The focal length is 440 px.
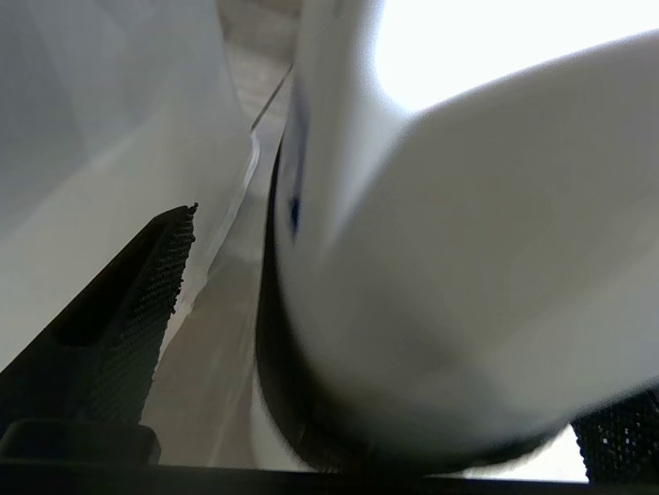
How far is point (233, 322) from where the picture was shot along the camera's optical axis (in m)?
0.255

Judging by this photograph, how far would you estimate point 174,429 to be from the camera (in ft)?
0.722

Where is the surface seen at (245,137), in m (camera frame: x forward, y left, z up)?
(0.347, 0.067, 0.088)

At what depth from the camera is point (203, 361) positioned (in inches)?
9.41

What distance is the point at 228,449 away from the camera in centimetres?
22.0

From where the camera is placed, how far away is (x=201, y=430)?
0.730 feet

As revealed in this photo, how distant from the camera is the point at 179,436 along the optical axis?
21.9 cm

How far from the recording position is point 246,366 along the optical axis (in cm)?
24.5

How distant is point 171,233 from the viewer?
0.346 feet

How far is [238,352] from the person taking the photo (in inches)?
9.70
